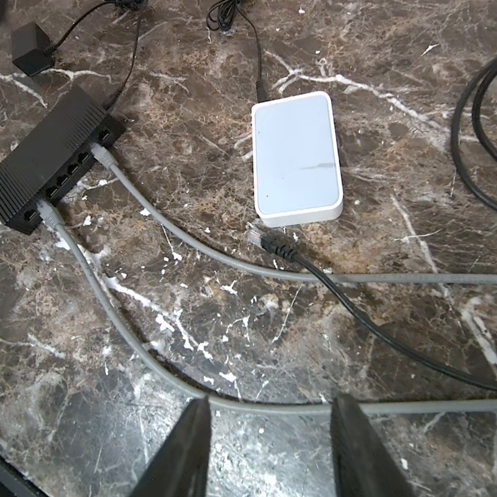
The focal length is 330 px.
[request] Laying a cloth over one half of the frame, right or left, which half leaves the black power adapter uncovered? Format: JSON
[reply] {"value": "right"}
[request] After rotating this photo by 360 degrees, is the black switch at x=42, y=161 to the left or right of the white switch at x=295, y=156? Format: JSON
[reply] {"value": "left"}
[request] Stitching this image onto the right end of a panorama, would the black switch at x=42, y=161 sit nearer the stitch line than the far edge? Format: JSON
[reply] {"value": "yes"}
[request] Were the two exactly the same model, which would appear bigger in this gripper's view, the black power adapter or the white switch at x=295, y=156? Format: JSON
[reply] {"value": "the white switch"}
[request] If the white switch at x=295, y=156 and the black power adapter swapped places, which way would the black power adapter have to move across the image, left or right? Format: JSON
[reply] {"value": "right"}
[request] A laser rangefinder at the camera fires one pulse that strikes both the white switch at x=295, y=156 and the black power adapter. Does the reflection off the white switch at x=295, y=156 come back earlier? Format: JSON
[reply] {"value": "yes"}
